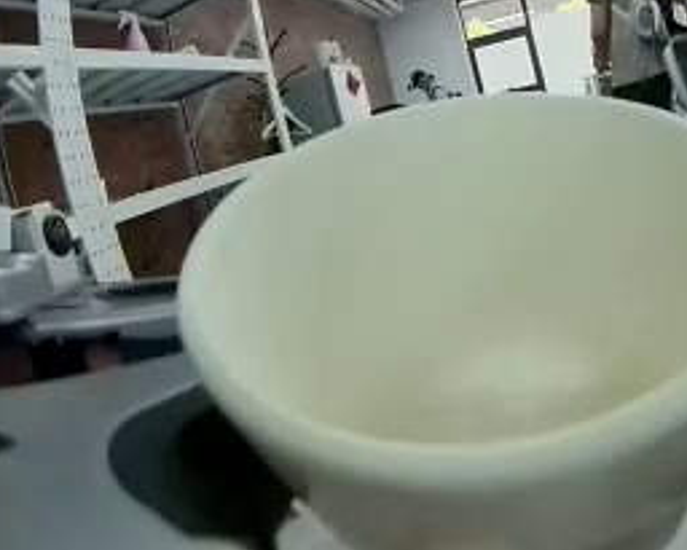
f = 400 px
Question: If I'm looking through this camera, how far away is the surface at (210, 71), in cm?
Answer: Estimated at 149.9 centimeters.

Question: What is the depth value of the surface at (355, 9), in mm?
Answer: 4249 millimeters from the camera.

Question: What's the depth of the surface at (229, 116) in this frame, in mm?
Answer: I'd estimate 2483 millimeters.

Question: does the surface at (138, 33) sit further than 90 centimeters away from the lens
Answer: yes

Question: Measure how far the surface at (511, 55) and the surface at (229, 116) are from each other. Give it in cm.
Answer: 375.6 centimeters or so.

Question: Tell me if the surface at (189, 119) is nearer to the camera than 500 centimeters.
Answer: yes

